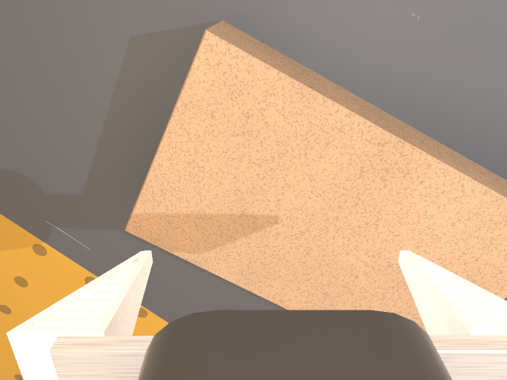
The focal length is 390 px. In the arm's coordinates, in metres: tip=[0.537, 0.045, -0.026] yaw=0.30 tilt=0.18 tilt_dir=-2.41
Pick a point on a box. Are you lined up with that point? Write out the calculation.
Box: at (311, 188)
Spot straight below the gripper: (285, 196)
Error right in the picture ~ 0.013 m
Error up in the picture ~ 0.007 m
Picture right, in the arm's axes = (cos(yaw), sin(yaw)) = (cos(0.30), sin(0.30)) = (0.955, 0.296)
Picture up, in the arm's axes = (-sin(yaw), cos(yaw)) = (-0.296, 0.955)
Move = error right * picture right + error up * picture up = 0.013 * (0.955, 0.296) + 0.007 * (-0.296, 0.955) = (0.010, 0.011) m
Target = tip + move = (0.537, 0.045) + (0.010, 0.011) = (0.547, 0.056) m
Distance to move = sqrt(0.010**2 + 0.011**2) = 0.015 m
Lined up (within 0.02 m)? 0.015 < 0.02, so yes
